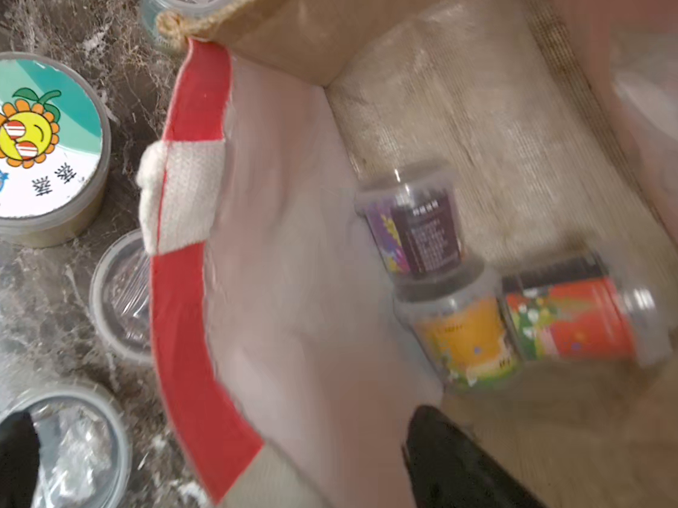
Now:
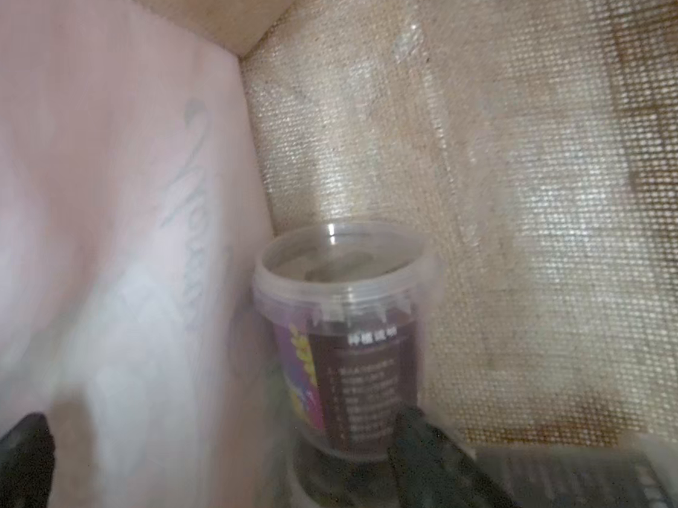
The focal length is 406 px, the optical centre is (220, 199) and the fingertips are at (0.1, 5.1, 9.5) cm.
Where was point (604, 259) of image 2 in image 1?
[557, 156]
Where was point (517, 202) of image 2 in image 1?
[500, 134]
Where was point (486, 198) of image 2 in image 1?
[482, 135]
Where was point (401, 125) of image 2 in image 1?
[425, 106]
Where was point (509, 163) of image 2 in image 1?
[492, 114]
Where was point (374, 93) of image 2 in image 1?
[406, 92]
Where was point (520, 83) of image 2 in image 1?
[489, 70]
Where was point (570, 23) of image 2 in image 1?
[509, 32]
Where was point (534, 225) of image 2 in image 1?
[513, 145]
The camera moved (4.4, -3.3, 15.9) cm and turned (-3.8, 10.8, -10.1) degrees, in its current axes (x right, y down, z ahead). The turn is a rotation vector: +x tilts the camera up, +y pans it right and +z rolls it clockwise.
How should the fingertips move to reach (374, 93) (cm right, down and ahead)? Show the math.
In image 1: (406, 92)
Lens distortion: small, but non-square pixels can throw off triangulation
Depth ≈ 17.1 cm
Right of the camera ≈ 6.5 cm
Down from the camera ≈ -4.2 cm
Offset = (right, down, depth) - fingertips = (6.5, -4.2, 17.1) - (0.1, 5.1, 9.5) = (6.4, -9.3, 7.6) cm
Between the fingers? no
